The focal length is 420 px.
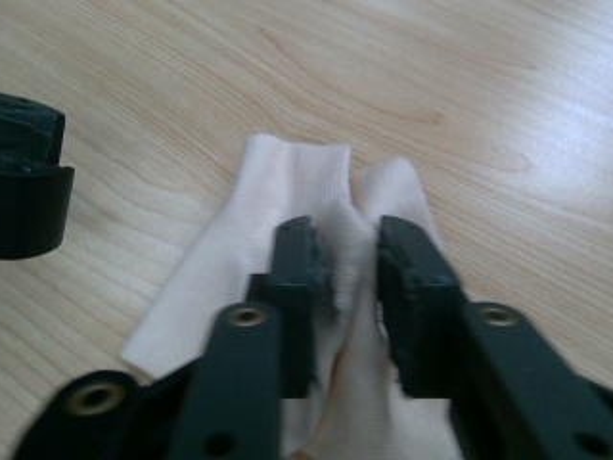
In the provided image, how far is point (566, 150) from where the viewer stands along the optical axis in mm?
174

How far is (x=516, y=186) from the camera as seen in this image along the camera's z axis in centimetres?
16.3

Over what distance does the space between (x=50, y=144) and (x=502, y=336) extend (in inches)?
5.17

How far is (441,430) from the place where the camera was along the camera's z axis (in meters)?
0.093

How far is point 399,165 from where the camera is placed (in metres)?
0.138

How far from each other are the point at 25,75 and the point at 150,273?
11.3 cm

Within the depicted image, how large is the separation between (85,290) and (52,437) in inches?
3.60

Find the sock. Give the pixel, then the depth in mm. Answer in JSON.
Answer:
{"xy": [292, 206], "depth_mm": 125}

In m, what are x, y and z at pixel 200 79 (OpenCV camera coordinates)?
(-0.047, -0.066, 0.183)

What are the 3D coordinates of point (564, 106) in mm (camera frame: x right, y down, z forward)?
(118, -57, 188)

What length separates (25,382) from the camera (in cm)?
11.9

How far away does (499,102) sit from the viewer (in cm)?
18.6

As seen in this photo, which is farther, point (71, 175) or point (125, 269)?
point (125, 269)

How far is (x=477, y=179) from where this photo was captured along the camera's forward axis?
6.46 inches

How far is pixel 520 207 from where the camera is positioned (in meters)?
0.158

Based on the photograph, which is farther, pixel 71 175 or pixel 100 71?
pixel 100 71

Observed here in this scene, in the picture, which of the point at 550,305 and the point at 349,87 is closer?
the point at 550,305

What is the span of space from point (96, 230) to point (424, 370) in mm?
119
